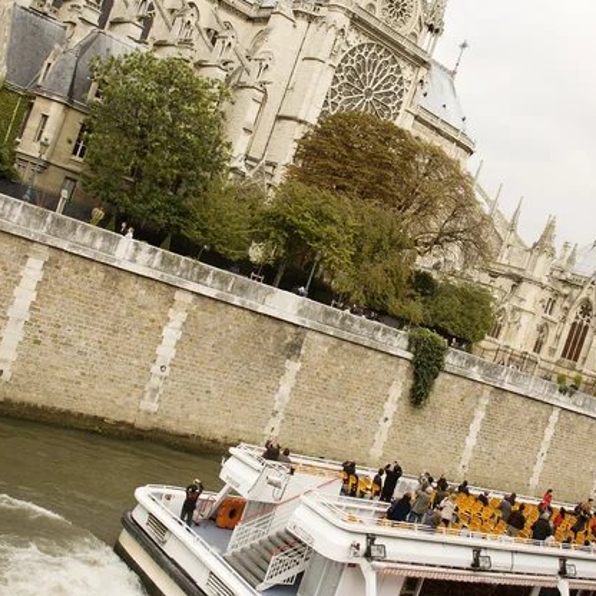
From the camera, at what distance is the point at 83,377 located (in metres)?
17.3

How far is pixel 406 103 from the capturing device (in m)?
43.6

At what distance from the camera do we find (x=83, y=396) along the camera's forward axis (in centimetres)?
1736

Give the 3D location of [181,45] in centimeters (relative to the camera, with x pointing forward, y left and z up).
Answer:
(3613, 486, 1054)

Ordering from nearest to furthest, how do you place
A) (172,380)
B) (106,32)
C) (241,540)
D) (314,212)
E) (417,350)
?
(241,540), (172,380), (417,350), (314,212), (106,32)

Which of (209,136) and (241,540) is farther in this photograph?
(209,136)

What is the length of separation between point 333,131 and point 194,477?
2047 cm

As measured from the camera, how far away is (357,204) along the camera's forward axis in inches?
1178

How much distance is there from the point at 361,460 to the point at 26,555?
477 inches

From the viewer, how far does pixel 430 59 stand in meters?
43.7

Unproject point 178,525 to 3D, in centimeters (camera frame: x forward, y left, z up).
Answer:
(1177, 159, -302)

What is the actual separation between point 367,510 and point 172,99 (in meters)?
17.7

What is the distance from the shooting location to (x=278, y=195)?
92.0 feet

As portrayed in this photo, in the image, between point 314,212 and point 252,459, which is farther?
point 314,212

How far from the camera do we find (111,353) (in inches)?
690

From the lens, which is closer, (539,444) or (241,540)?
(241,540)

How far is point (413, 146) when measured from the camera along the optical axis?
33.0 meters

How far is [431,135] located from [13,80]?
2580cm

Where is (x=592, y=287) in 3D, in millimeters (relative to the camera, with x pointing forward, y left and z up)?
(50545, -17326, 631)

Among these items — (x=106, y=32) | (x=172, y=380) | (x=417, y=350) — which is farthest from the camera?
(x=106, y=32)

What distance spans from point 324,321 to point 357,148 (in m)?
14.7

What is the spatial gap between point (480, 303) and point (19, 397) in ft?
65.8

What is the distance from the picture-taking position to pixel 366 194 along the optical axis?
3244 cm
